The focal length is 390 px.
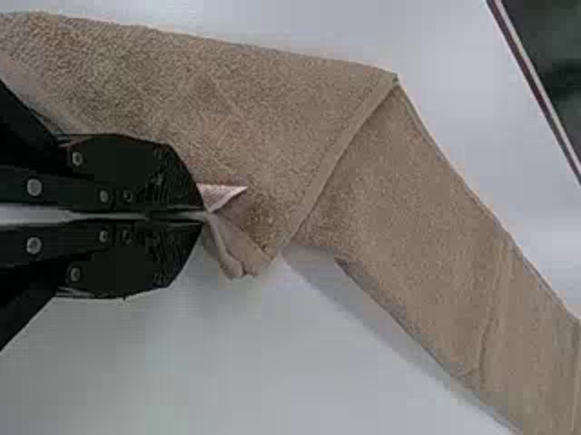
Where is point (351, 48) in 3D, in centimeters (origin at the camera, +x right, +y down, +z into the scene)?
(4.6, -12.9, 29.4)

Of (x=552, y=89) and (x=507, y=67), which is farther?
(x=552, y=89)

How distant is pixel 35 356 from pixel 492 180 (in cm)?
38.9

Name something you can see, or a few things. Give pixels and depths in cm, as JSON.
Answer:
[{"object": "towel", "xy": [423, 209], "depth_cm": 30.1}]

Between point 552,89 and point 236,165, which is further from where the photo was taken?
point 552,89

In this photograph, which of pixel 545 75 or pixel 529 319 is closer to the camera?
pixel 529 319

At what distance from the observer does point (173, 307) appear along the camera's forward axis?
19.3 centimetres

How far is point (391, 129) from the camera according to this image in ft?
0.958

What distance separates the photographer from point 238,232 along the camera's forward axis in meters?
0.216

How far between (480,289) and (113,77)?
309mm

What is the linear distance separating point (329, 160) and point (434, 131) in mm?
144

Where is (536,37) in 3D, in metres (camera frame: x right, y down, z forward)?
(1.741, -1.283, 2.609)

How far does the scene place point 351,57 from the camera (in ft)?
0.960

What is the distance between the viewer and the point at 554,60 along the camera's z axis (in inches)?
108.00

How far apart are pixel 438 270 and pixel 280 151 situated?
6.37 inches

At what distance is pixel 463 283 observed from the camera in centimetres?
31.6

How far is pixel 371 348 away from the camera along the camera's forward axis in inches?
10.18

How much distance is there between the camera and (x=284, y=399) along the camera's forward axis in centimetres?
21.7
